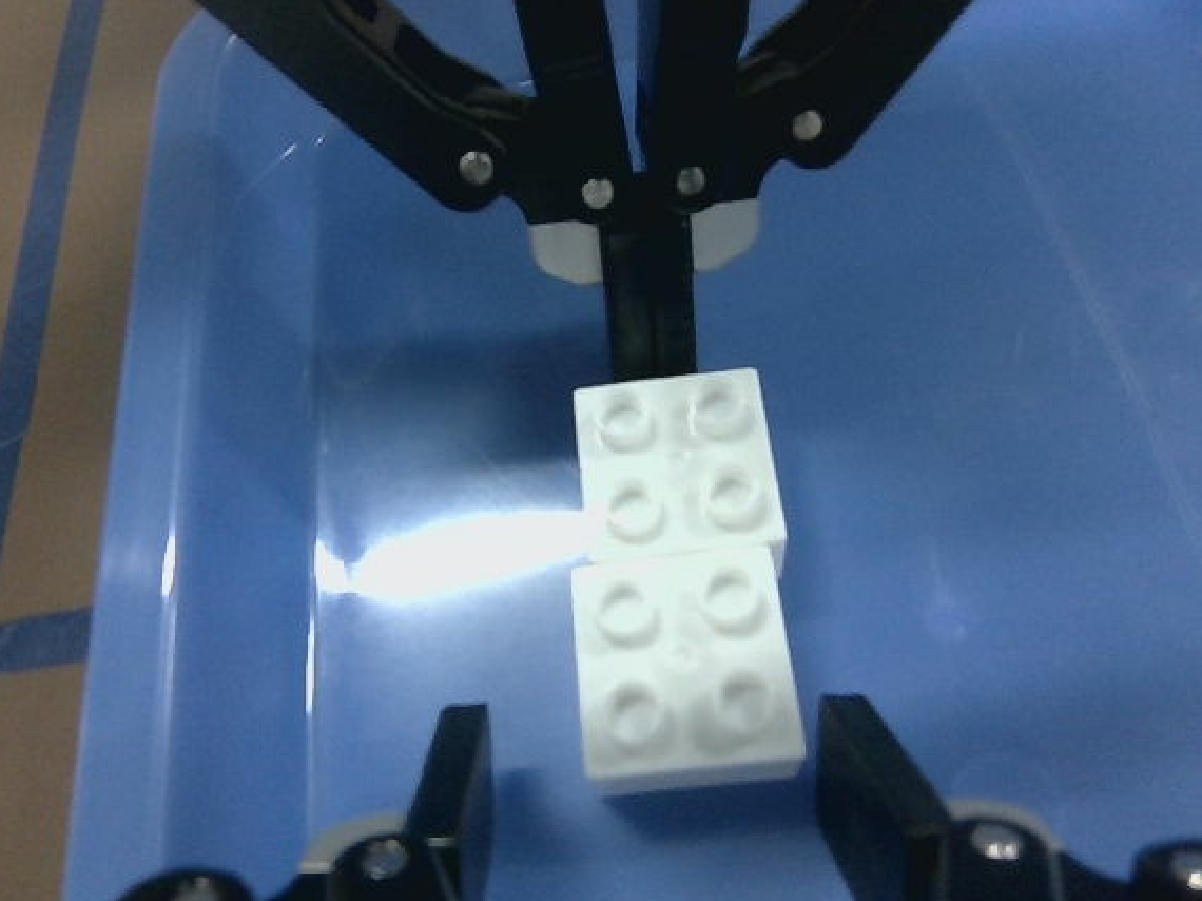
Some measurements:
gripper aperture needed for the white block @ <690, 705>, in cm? About 3.2 centimetres.
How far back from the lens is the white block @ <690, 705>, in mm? About 143 millimetres.
